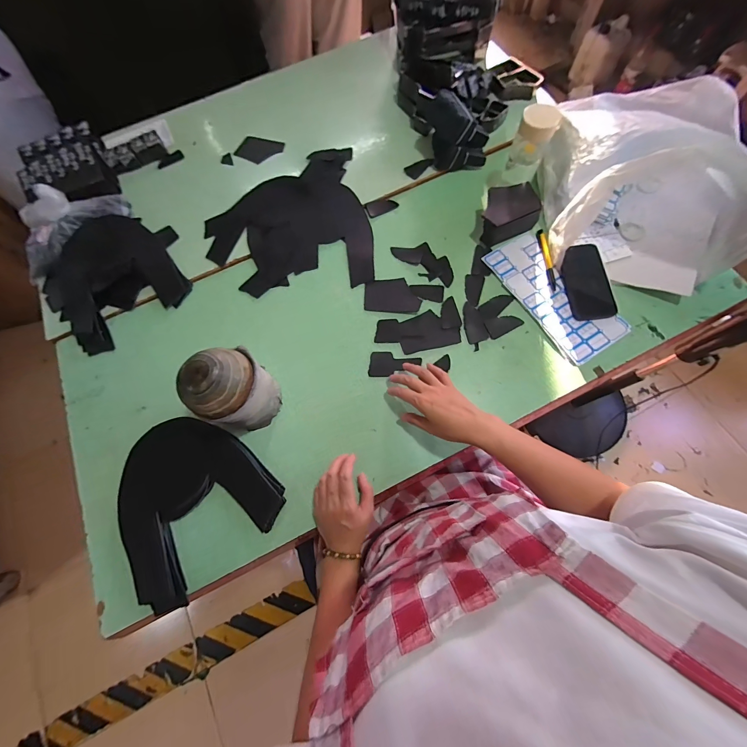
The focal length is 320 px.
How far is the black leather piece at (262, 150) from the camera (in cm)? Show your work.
Edge pixels: (240, 143), (282, 152)
True size across the line of sight ≈ 10.3 cm
Size in the image = √((282 − 240)² + (152 − 143)²) = 43 px
Depth = focal length × true size / size in the image = 320 × 10.3 / 43 = 76.7 cm
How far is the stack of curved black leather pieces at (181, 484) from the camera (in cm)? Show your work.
Edge pixels: (138, 603), (277, 480)
True size across the line of sight ≈ 29.5 cm
Size in the image = √((277 − 138)² + (603 − 480)²) = 186 px
Depth = focal length × true size / size in the image = 320 × 29.5 / 186 = 50.8 cm
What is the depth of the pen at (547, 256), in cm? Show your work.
Edge pixels: (540, 229), (554, 291)
True size across the line of sight ≈ 12.1 cm
Size in the image = √((554 − 540)² + (291 − 229)²) = 64 px
Depth = focal length × true size / size in the image = 320 × 12.1 / 64 = 60.5 cm
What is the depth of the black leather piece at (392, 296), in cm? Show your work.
Edge pixels: (363, 298), (421, 300)
True size across the line of sight ≈ 11.1 cm
Size in the image = √((421 − 363)² + (300 − 298)²) = 58 px
Depth = focal length × true size / size in the image = 320 × 11.1 / 58 = 61.2 cm
